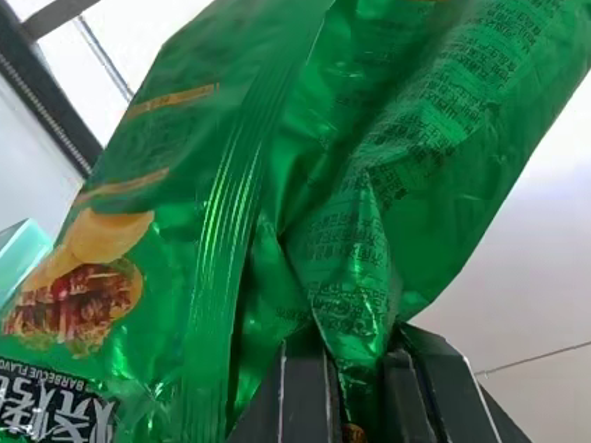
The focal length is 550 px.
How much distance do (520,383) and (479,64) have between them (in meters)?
0.18

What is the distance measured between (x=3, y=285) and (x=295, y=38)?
1.642 ft

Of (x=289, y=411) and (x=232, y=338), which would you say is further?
(x=232, y=338)

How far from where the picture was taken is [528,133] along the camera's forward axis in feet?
0.33

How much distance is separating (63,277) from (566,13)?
0.384 ft

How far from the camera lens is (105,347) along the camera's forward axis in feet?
0.36

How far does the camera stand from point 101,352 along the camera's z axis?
0.11m

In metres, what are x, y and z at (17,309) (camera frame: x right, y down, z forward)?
(-0.064, 0.020, 0.124)

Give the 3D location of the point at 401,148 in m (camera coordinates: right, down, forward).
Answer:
(0.018, -0.012, 0.092)

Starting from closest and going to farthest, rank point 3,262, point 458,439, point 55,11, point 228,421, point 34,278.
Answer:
point 458,439 < point 228,421 < point 34,278 < point 3,262 < point 55,11

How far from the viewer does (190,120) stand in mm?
134

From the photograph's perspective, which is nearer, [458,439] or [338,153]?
[458,439]

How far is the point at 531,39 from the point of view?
0.340 feet

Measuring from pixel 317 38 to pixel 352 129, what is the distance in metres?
0.02

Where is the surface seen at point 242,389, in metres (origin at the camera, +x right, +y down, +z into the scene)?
(-0.010, 0.030, 0.098)

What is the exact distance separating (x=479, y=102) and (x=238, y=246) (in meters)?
0.05

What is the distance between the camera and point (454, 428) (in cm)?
6.4

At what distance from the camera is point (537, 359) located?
0.780ft

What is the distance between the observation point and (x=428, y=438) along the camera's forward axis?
63 mm

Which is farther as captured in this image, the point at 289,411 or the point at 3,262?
the point at 3,262

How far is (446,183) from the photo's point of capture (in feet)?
0.31

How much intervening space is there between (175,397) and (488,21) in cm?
9.0

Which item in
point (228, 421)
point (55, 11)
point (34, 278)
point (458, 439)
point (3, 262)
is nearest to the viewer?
point (458, 439)
